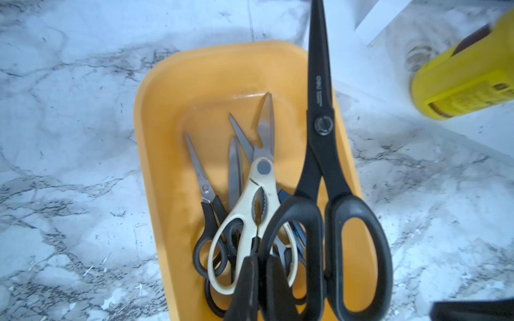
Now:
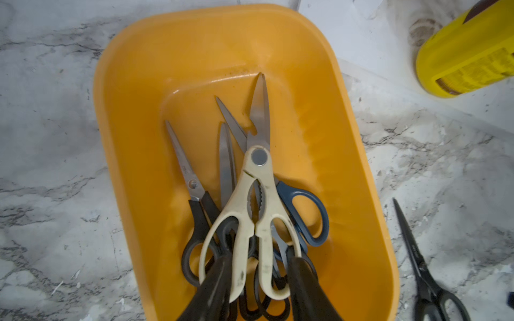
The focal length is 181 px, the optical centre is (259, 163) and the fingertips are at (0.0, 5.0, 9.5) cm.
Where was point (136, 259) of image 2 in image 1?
[161, 251]
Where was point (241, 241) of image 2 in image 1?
[245, 241]
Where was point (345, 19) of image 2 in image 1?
[347, 45]
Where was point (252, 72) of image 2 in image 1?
[260, 92]
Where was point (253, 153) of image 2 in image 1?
[258, 163]
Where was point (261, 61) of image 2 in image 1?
[269, 83]
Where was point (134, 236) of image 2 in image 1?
[159, 231]
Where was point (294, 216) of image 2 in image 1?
[292, 222]
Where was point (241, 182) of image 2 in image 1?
[247, 189]
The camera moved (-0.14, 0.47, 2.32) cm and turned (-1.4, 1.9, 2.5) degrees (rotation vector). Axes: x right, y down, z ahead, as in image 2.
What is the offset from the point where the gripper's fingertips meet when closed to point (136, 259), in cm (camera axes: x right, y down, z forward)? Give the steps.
Same point in image 1: (161, 251)
Lens distortion: small
Corrected for the turn = (161, 251) rotated by (1.4, -1.9, -2.5) degrees = (158, 251)
Parallax in x = 158 - 136 = 22 px
Pixels from centre = 158 - 259 = -101 px
Depth = (focal length × move right - pixels from centre × move ahead) / parallax = (181 × (-0.14) - (-101) × 2.32) / 22 = (-25.34 - (-234.32)) / 22 = 208.98 / 22 = 9.5 cm
Right of the camera ≈ -6.5 cm
Down from the camera ≈ 4.7 cm
Offset = (right, down, depth) - fingertips = (-6.5, 4.7, 9.5) - (0.0, 5.0, 9.5) = (-6.5, -0.3, 0.0) cm
Between the fingers? no
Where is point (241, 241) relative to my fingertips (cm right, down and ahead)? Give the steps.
Same point in image 1: (245, 241)
Lens distortion: small
Corrected for the turn = (245, 241) rotated by (1.4, -1.9, -2.5) degrees = (242, 237)
Parallax in y = 237 - 241 = -4 px, too small to triangulate
Depth ≈ 14.7 cm
Right of the camera ≈ -1.5 cm
Down from the camera ≈ 6.0 cm
Offset = (right, down, depth) - fingertips = (-1.5, 6.0, 14.7) - (0.0, 5.0, 9.5) = (-1.5, 1.0, 5.2) cm
Between the fingers? no
